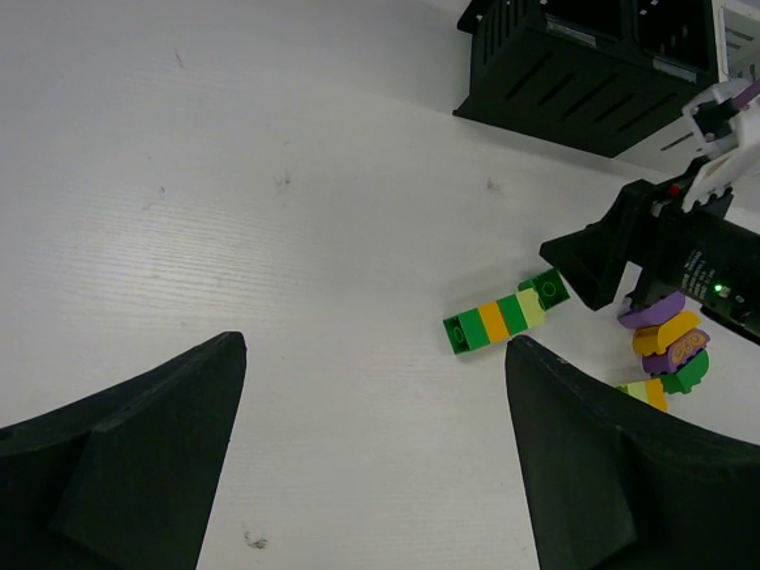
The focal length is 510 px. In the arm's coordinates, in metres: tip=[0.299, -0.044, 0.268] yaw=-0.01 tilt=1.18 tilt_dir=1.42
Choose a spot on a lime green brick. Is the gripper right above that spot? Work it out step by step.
Lime green brick: pixel (510, 309)
Spot straight below the gripper: (269, 396)
Gap right in the image ≈ 0.188 m
Gap up in the image ≈ 0.073 m
Image right, in the arm's axes = (cos(yaw), sin(yaw)) = (cos(-0.01), sin(-0.01)) = (1.000, -0.010)
Image up, in the arm's axes = (-sin(yaw), cos(yaw)) = (0.010, 1.000)
Move = gap right * image right + gap up * image up = 0.188 * (1.000, -0.010) + 0.073 * (0.010, 1.000) = (0.189, 0.071) m
Goal = tip + move = (0.299, -0.044) + (0.189, 0.071) = (0.488, 0.027) m
Distance to move = sqrt(0.189^2 + 0.071^2) = 0.202 m
Lined up (within 0.02 m)? 0.202 >= 0.02, so no
